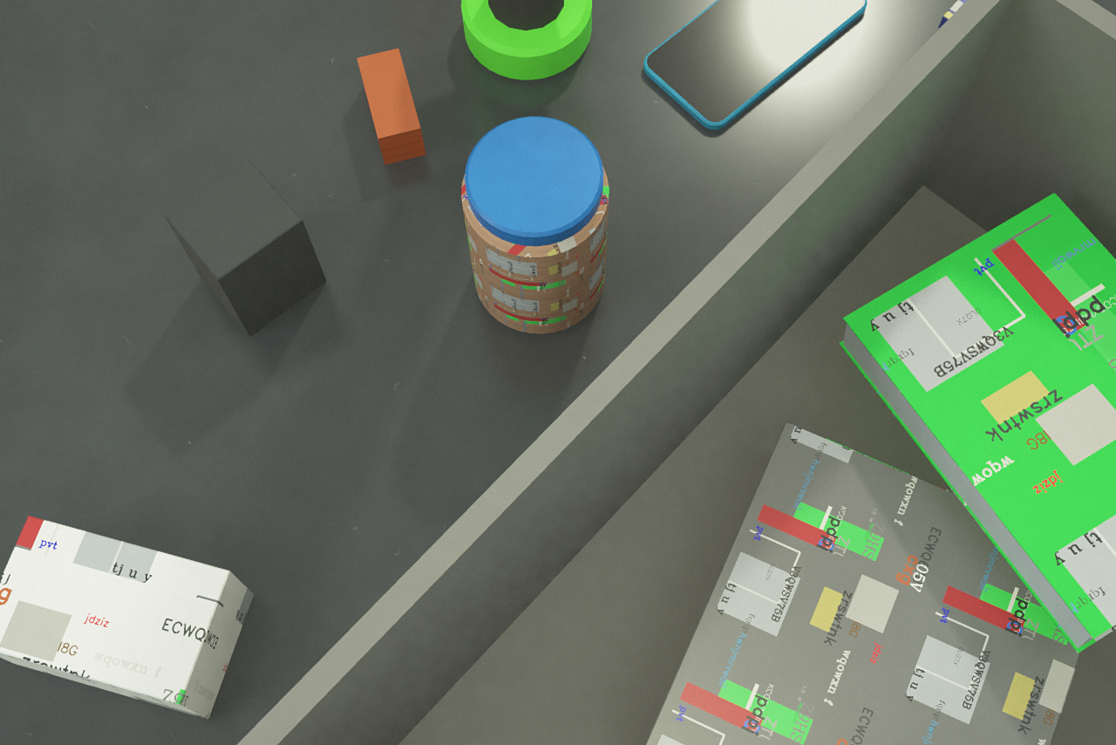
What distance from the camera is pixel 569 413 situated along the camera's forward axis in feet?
2.02

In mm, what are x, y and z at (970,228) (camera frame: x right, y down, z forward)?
(278, -97, 894)

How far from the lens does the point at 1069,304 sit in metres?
0.75

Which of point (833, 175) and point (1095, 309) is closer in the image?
point (833, 175)

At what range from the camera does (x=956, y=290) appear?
763 mm

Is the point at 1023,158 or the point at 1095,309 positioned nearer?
the point at 1095,309

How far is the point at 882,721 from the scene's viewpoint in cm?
72.0

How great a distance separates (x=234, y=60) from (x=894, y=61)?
1.556 feet

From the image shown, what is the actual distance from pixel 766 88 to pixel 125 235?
455 mm

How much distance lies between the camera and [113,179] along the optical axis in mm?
921

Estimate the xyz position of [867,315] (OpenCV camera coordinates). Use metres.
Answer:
(0.178, -0.033, 0.764)

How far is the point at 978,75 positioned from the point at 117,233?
0.57 m

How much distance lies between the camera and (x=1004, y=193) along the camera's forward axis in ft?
2.79

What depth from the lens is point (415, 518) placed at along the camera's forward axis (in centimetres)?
82.6

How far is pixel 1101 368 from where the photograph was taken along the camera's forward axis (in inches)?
28.88

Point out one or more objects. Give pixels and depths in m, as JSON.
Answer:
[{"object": "block", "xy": [391, 106], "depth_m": 0.900}]

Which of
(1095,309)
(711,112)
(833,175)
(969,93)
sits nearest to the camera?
(833,175)

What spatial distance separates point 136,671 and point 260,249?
25.4 cm
